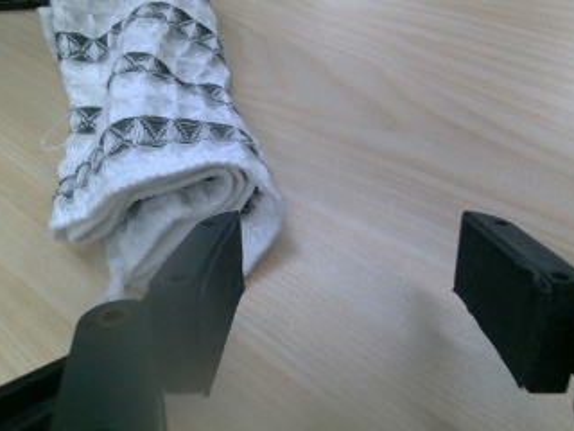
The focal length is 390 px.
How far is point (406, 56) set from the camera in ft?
0.583

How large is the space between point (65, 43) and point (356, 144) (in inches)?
5.11

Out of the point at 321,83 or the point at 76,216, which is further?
the point at 321,83

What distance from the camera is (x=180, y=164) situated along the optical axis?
0.125 m

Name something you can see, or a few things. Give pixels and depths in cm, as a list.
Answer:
- cloth (153, 135): 13.2 cm

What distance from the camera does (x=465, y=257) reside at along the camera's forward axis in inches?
3.60

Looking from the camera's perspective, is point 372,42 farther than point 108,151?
Yes

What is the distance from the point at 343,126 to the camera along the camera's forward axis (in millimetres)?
165

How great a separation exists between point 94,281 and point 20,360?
3.4cm

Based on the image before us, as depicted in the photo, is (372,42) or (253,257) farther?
(372,42)

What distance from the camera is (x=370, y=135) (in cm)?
16.1

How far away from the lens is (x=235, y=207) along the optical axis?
0.139 m

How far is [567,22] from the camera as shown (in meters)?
0.173

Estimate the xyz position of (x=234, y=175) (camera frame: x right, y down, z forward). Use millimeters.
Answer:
(-17, -13, 130)

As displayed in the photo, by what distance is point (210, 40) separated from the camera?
0.580 ft

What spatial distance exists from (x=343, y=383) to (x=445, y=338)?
3.6 centimetres

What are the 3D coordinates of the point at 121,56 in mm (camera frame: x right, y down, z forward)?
(-63, -61, 153)

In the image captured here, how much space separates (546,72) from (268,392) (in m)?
0.173
